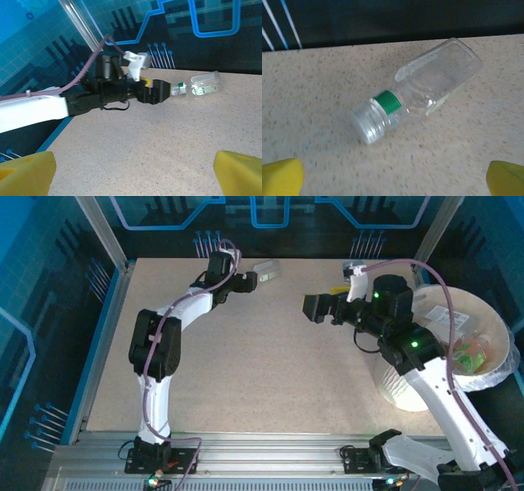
What depth does the camera see the point at x=324, y=44 at? A rough figure will do.
=> About 275mm from the camera.
Depth to the point at x=318, y=9, please. A rough figure will do.
=> Around 229mm.
What depth does the camera see the point at x=378, y=10 at? A rough figure will do.
=> Maybe 251mm.
